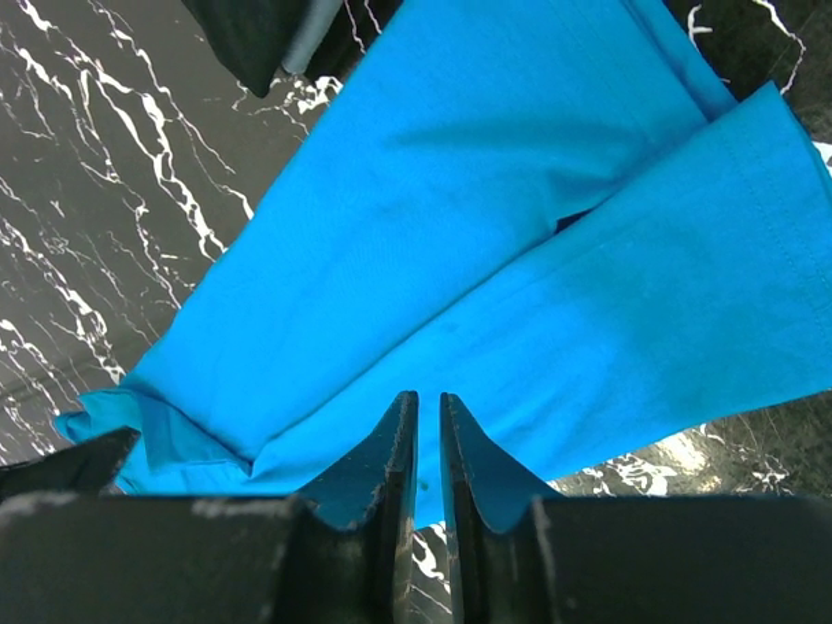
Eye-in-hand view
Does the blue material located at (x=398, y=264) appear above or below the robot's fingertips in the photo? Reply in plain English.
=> In the photo, the blue material located at (x=398, y=264) is above the robot's fingertips.
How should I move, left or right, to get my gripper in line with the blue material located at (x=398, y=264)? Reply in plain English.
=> It's left for the blue material located at (x=398, y=264).
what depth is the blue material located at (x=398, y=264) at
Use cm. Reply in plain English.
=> It's about 27.7 cm away.
